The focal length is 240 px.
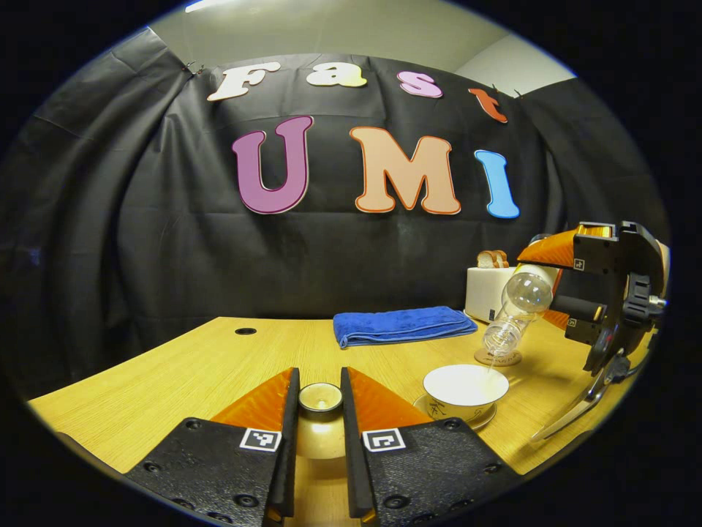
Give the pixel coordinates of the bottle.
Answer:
(515,312)

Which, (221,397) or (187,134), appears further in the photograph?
(187,134)

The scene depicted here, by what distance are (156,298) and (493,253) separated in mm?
921

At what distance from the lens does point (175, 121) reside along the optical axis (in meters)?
0.473

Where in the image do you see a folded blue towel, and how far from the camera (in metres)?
(398,325), 0.510 metres

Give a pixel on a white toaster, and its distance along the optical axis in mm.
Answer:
[488,291], 508 mm

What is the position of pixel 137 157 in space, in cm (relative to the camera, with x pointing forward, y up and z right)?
(40.3, 37.1, -61.1)

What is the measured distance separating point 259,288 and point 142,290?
1.173 ft

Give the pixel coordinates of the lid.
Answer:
(320, 398)

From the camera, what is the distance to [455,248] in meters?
0.660

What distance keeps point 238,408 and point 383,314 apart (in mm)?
544

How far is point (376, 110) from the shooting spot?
0.632 meters

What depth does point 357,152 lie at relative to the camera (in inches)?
24.66

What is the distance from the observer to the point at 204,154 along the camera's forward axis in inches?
21.97

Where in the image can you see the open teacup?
(464, 389)

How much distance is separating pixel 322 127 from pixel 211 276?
61.9cm

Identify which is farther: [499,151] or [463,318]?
[499,151]

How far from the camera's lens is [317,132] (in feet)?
2.019

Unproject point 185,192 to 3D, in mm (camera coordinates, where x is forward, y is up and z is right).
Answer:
(538, 249, -483)

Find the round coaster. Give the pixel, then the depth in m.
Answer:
(505,361), 0.275 m

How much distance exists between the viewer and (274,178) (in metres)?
0.603

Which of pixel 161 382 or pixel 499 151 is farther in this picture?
pixel 499 151

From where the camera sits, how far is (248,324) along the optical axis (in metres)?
0.548
